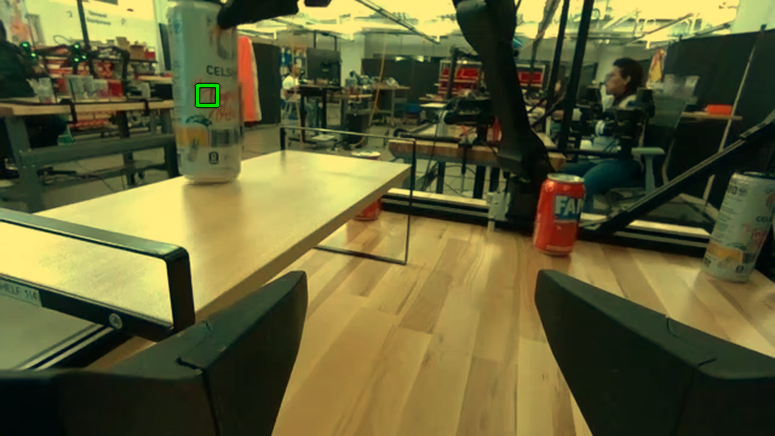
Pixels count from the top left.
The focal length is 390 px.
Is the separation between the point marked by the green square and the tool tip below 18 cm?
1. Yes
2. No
2. No

